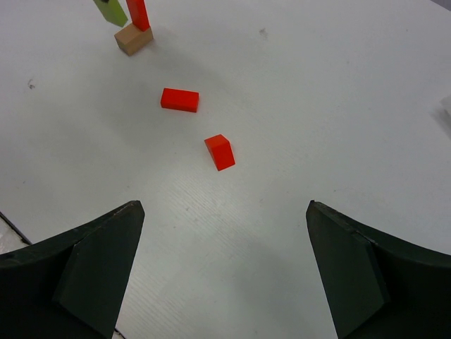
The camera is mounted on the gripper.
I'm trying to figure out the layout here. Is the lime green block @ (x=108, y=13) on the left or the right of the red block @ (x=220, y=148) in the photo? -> left
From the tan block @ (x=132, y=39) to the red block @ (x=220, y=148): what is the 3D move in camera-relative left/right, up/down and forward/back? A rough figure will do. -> 0.13 meters to the right, 0.16 meters down and 0.05 meters back
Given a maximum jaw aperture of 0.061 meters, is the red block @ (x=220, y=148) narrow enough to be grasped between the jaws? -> yes
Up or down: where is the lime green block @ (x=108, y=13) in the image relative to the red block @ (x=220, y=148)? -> up
